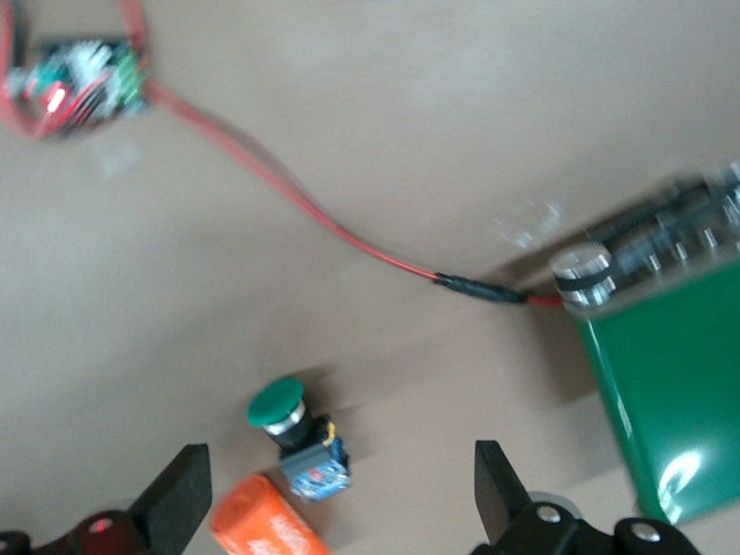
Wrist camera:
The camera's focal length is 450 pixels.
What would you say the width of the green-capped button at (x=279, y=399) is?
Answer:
~1.5 inches
